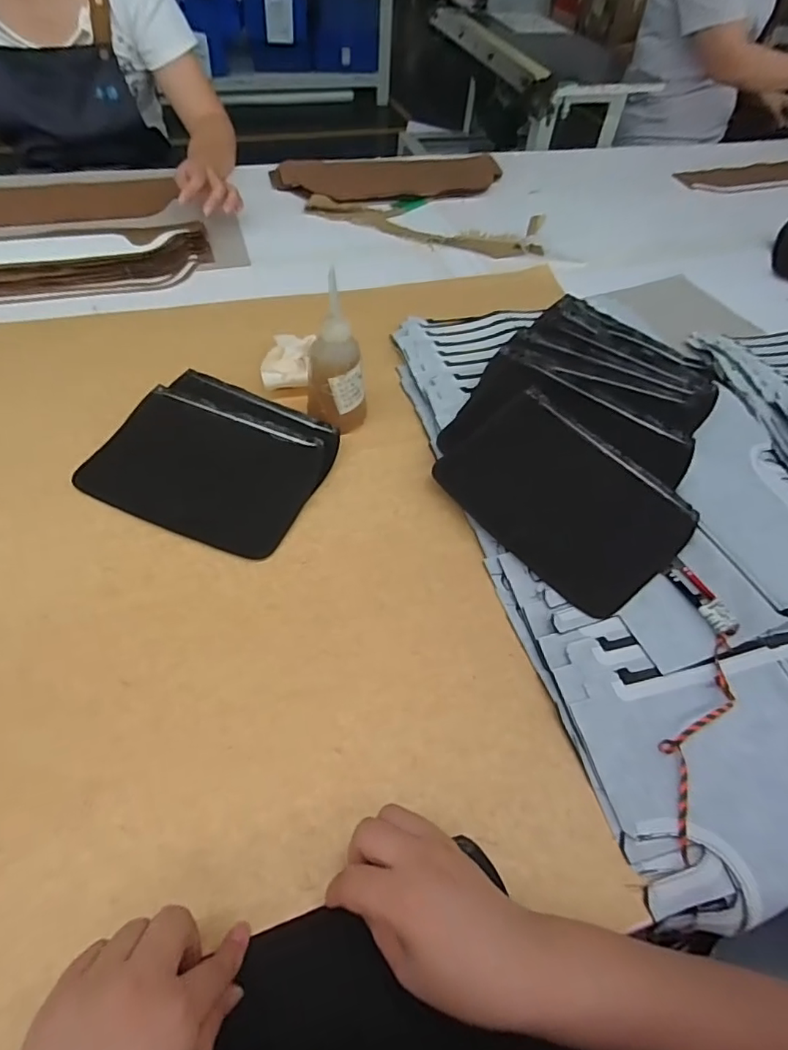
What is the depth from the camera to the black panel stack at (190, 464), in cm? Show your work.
Opposite edges: (121, 425), (307, 502)
Actual size across the view ~ 20.8 cm
Apparent size = sqrt((307 - 121)**2 + (502 - 425)**2) = 201 px
Focal length ~ 530 px
Depth = focal length * actual size / apparent size = 530 * 20.8 / 201 = 54.8 cm
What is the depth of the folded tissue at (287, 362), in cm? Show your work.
Opposite edges: (287, 334), (287, 389)
Actual size across the view ~ 6.6 cm
Apparent size = 389 - 334 = 55 px
Depth = focal length * actual size / apparent size = 530 * 6.6 / 55 = 63.6 cm
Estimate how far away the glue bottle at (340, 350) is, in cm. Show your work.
Opposite edges: (333, 268), (333, 426)
Actual size across the view ~ 16.6 cm
Apparent size = 426 - 268 = 158 px
Depth = focal length * actual size / apparent size = 530 * 16.6 / 158 = 55.7 cm
